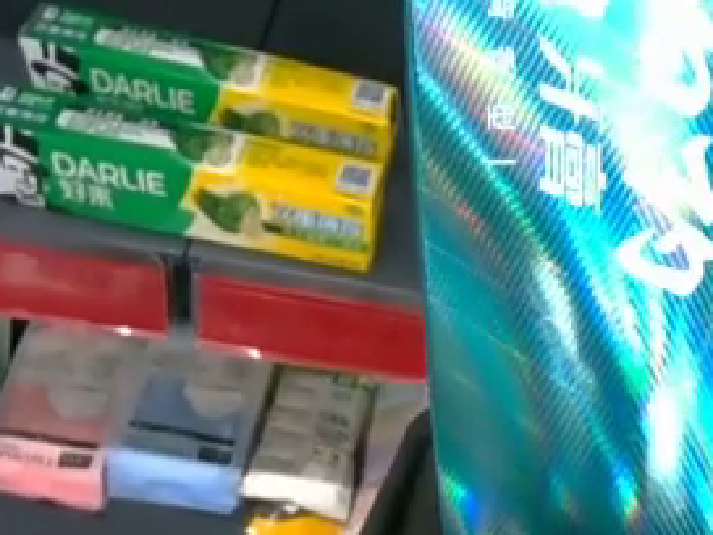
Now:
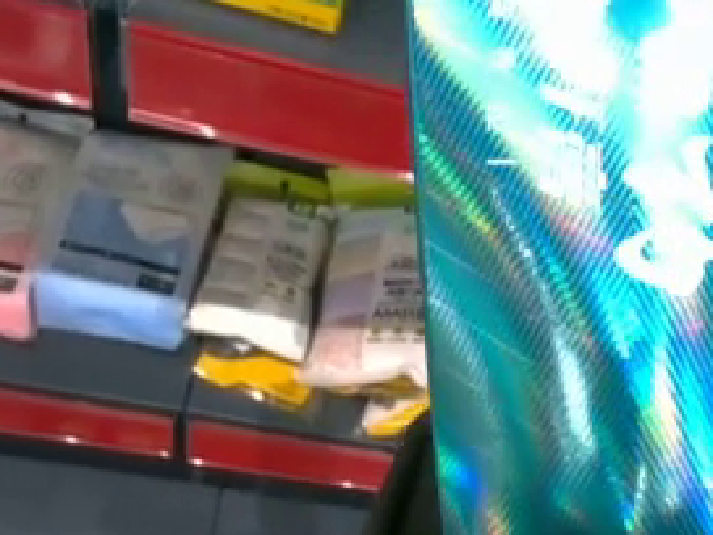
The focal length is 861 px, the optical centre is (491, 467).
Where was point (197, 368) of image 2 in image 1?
[250, 529]
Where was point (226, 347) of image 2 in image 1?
[276, 509]
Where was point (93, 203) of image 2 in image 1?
[160, 385]
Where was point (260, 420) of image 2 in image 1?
out of view
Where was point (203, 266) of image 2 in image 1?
[256, 437]
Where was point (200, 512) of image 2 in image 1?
out of view
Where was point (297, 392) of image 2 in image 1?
out of view
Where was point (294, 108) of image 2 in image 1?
[334, 334]
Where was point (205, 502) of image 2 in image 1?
out of view
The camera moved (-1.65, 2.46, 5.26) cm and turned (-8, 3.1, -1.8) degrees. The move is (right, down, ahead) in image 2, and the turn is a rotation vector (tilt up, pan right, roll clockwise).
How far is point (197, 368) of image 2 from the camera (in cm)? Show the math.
Match in image 1: (250, 529)
Lens distortion: small
Without the rotation = (250, 529) rotated by (8, -3.1, 1.8) degrees = (199, 400)
Disparity in y = 400 - 368 = 32 px
Pixels from centre = 400 - 467 = -67 px
Depth = (focal length · move down - pixels from centre · move ahead) / disparity = (861 · 2.46 - (-67) · 5.26) / 32 = (2118.06 - (-352.42)) / 32 = 2470.48 / 32 = 77.2 cm
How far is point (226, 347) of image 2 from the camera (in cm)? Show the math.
Match in image 1: (276, 509)
Lens distortion: small
Without the rotation = (276, 509) rotated by (8, -3.1, 1.8) degrees = (226, 381)
Disparity in y = 381 - 347 = 34 px
Pixels from centre = 381 - 467 = -86 px
Depth = (focal length · move down - pixels from centre · move ahead) / disparity = (861 · 2.46 - (-86) · 5.26) / 34 = (2118.06 - (-452.36)) / 34 = 2570.42 / 34 = 75.6 cm
